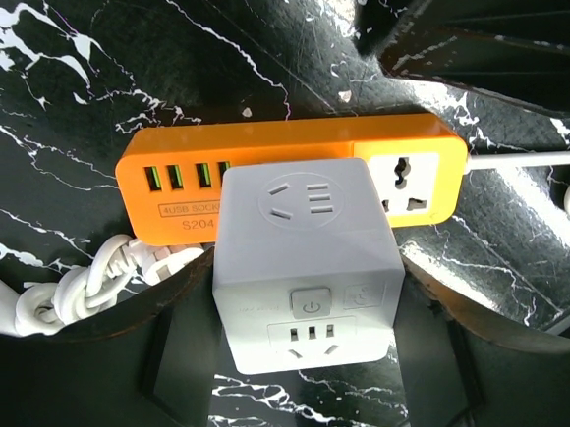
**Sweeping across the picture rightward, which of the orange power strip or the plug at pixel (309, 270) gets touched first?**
the orange power strip

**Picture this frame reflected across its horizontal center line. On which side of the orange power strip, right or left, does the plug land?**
right

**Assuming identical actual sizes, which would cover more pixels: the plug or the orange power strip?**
the plug

